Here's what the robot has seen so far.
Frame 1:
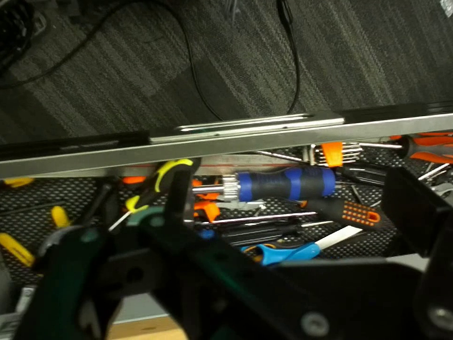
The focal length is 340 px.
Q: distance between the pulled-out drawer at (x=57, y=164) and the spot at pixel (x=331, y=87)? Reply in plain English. The Euclidean distance from the pulled-out drawer at (x=57, y=164) to the spot at pixel (x=331, y=87) measures 3.7 ft.
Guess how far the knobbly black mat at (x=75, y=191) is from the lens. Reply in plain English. From the viewpoint of this photo, the knobbly black mat at (x=75, y=191) is 1.4 ft away.
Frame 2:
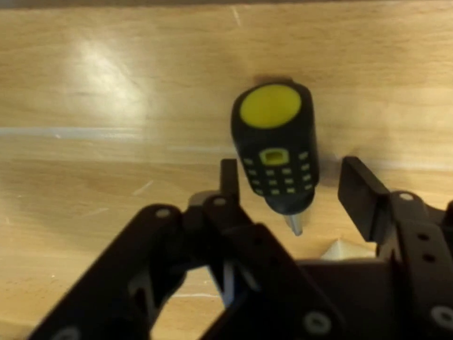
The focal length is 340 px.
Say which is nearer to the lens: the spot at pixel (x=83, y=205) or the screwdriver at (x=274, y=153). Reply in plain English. In the comparison between the spot at pixel (x=83, y=205) and the screwdriver at (x=274, y=153), the closer to the camera is the screwdriver at (x=274, y=153).
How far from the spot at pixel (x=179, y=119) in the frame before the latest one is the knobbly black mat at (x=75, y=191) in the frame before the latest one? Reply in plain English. A straight line from the knobbly black mat at (x=75, y=191) in the frame before the latest one to the spot at pixel (x=179, y=119) in the frame before the latest one would be 2.8 ft long.
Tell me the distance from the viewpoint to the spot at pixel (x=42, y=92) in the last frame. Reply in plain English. The camera's distance to the spot at pixel (x=42, y=92) in the last frame comes out to 0.5 ft.
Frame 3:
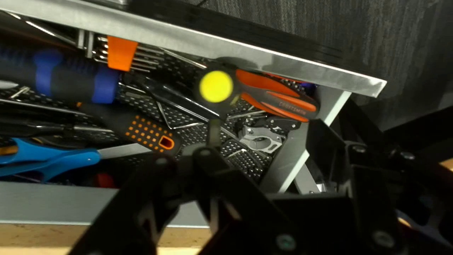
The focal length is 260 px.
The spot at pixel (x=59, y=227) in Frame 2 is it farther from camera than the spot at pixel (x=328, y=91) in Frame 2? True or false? True.
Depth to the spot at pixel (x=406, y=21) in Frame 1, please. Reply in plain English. The spot at pixel (x=406, y=21) in Frame 1 sits 4.1 ft from the camera.
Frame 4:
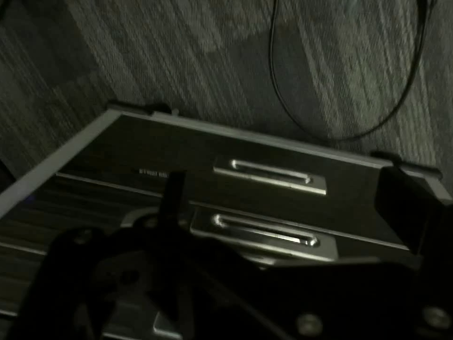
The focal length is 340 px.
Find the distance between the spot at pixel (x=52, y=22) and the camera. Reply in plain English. The z-distance from the camera to the spot at pixel (x=52, y=22) is 3.2 ft.
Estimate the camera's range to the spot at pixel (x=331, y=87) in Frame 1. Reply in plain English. As far as I can tell, the spot at pixel (x=331, y=87) in Frame 1 is 4.2 ft from the camera.
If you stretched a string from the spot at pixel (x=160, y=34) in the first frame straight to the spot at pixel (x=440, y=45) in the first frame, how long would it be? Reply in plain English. The distance separating the spot at pixel (x=160, y=34) in the first frame and the spot at pixel (x=440, y=45) in the first frame is roughly 3.4 ft.
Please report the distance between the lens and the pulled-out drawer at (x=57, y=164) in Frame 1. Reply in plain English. The camera's distance to the pulled-out drawer at (x=57, y=164) in Frame 1 comes out to 1.1 ft.
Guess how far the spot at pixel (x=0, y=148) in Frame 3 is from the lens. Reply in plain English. The image puts the spot at pixel (x=0, y=148) in Frame 3 at a depth of 0.8 ft.
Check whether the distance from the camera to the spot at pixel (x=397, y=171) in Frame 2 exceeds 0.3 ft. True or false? True.
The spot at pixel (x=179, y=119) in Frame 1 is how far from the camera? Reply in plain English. The camera's distance to the spot at pixel (x=179, y=119) in Frame 1 comes out to 4.1 ft.
